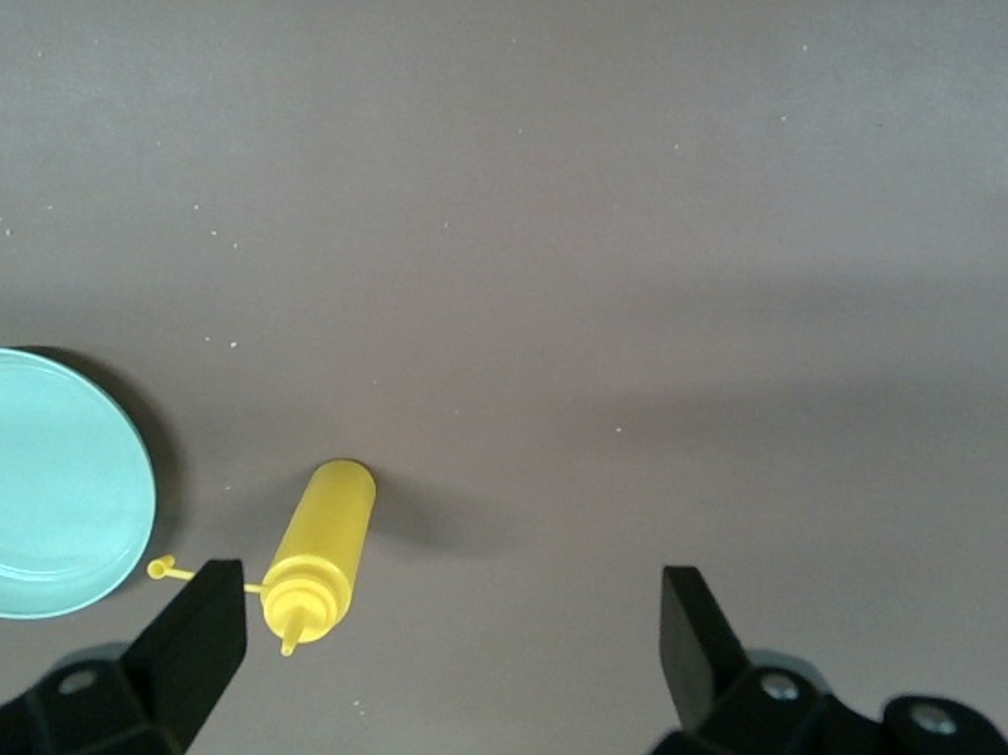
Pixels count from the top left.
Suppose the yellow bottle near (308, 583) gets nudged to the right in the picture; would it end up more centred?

yes

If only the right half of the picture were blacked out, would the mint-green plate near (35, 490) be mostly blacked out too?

no

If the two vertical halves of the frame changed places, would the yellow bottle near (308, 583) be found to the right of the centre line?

yes

